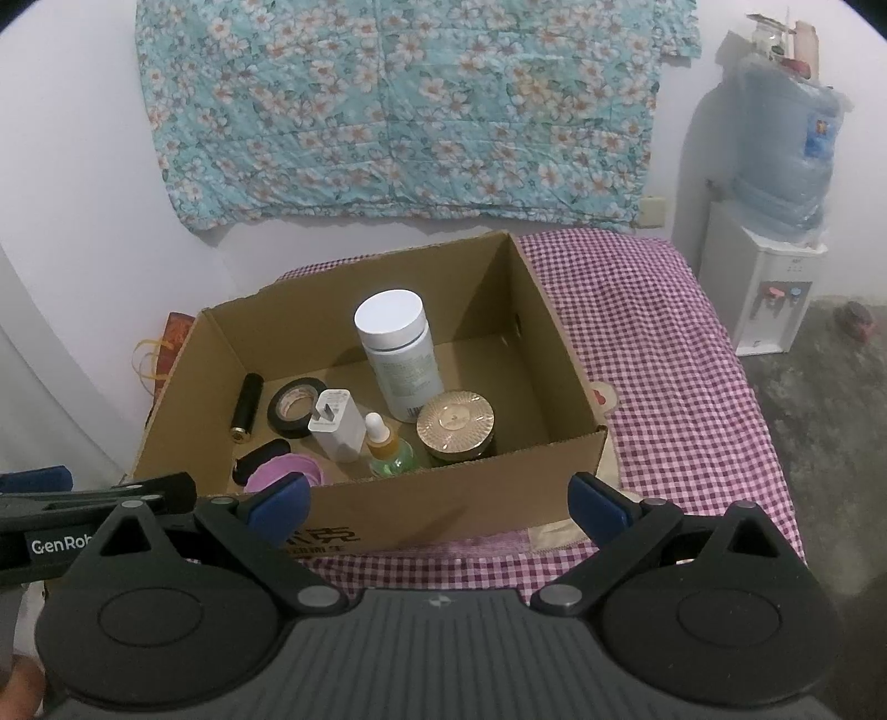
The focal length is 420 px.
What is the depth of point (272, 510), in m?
0.099
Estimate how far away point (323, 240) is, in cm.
103.3
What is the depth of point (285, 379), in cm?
41.9
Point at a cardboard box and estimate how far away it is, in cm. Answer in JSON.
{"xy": [500, 338], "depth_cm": 39.9}
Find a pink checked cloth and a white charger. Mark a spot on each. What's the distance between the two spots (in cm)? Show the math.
Pink checked cloth: at (645, 331), depth ≈ 37.5 cm
White charger: at (337, 426), depth ≈ 30.1 cm
Difference across the image ≈ 29.1 cm
Depth difference = 37.5 - 30.1 = 7.4 cm
Straight-line distance = √(difference across the image² + depth difference²) = √(29.1² + 7.4²) = 30.0 cm
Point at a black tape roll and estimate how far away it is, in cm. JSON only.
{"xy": [300, 388], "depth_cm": 38.2}
